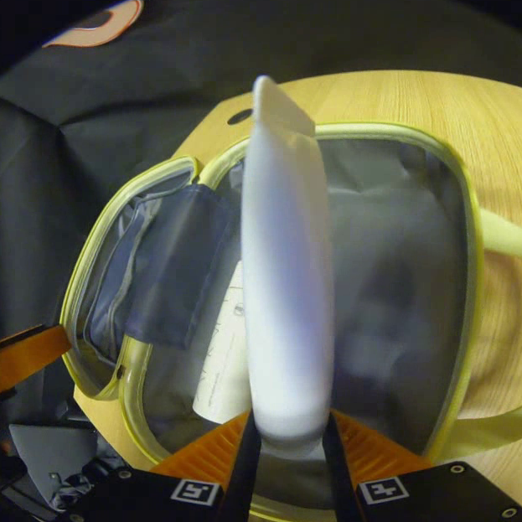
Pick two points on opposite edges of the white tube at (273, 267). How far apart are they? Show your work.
Real span ≈ 3.0 cm
Opposite edges: (243, 269), (330, 264)
Apparent span = √((330 − 243)² + (269 − 264)²) = 87 px
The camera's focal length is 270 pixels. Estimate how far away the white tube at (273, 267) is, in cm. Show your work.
Depth = focal length × real span / apparent span = 270 × 3.0 / 87 = 9.3 cm
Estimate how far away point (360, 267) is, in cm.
20.8
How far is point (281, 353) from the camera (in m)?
0.09
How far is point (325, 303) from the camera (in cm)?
9.3
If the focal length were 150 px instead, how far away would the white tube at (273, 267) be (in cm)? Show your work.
Depth = focal length × real span / apparent span = 150 × 3.0 / 87 = 5.2 cm
